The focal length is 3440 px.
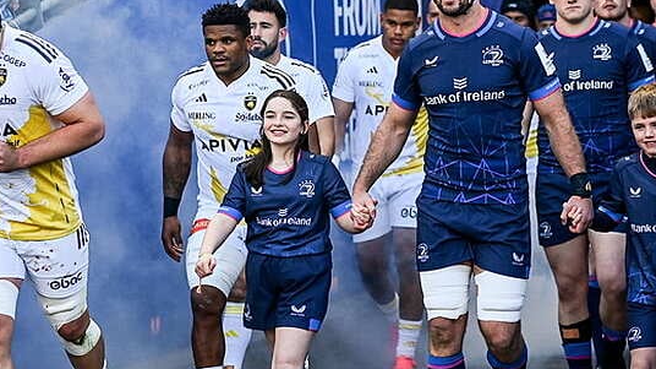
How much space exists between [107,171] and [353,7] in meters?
6.54

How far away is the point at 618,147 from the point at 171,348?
5.30 metres

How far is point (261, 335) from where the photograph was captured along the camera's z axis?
2332 cm

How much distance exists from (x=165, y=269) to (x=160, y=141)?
2.72 ft

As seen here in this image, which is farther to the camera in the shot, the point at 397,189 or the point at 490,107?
the point at 397,189

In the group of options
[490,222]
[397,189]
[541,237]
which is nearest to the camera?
[490,222]

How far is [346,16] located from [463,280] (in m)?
11.4

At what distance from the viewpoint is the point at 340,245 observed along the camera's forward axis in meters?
24.6

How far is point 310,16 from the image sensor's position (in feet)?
79.7

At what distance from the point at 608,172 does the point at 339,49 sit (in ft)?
28.7

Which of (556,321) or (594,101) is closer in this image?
(594,101)

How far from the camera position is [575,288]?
16.8m

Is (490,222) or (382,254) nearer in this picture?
(490,222)

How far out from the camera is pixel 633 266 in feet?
48.7

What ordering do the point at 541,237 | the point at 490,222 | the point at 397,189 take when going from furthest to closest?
the point at 397,189, the point at 541,237, the point at 490,222

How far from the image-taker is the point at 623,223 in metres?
16.4

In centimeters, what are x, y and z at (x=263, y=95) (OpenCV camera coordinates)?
(-31, -44, 1685)

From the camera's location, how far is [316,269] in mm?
15008

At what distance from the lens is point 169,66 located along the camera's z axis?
20.6 meters

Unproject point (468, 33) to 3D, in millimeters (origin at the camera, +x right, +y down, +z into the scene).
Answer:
(586, -630, 14380)

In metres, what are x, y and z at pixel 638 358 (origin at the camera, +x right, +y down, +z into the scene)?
(1.30, 0.73, 14.40)

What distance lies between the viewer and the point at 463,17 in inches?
566

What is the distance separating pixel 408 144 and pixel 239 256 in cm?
419
